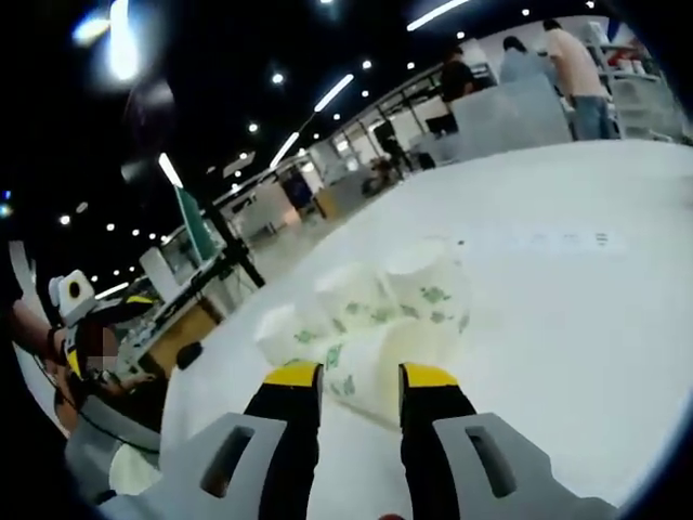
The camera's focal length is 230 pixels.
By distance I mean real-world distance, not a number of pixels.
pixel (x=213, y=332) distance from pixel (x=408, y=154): 208.6 inches.
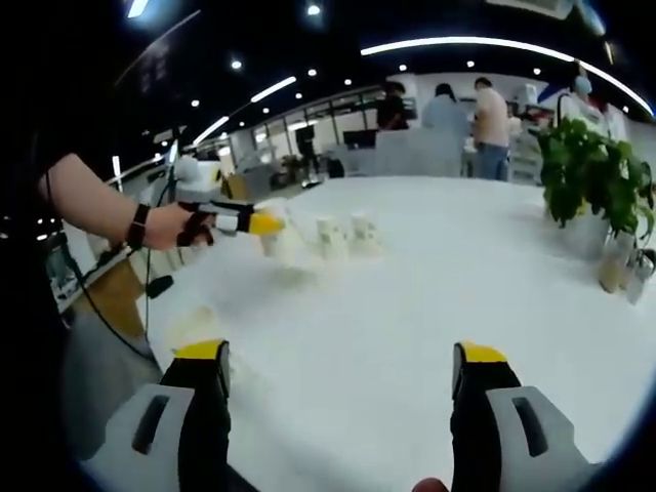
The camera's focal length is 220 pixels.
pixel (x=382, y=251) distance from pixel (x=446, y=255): 5.3 inches.
